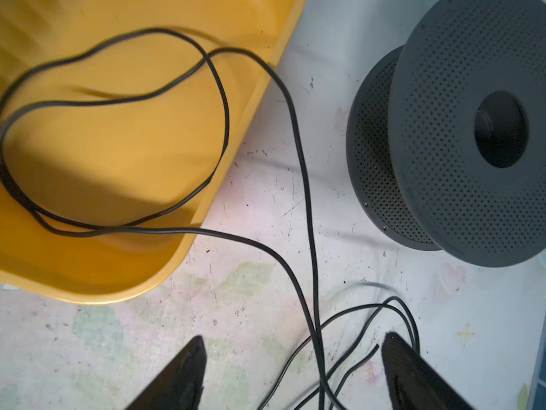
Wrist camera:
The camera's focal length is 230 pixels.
In this image, the depth of the spot at pixel x=418, y=300 is roughly 23.0 cm.
The z-distance from the camera to the spot at pixel x=396, y=21 is 22.4 cm.
The range from the camera to the spot at pixel x=526, y=208 is 16.8 cm.
As the crow flies, the spot at pixel x=526, y=208 to the spot at pixel x=537, y=183 is 2.2 cm.
From the lens, the spot at pixel x=363, y=172 is about 21.7 cm away.
The camera sees the spot at pixel x=537, y=183 at a depth of 17.0 cm.
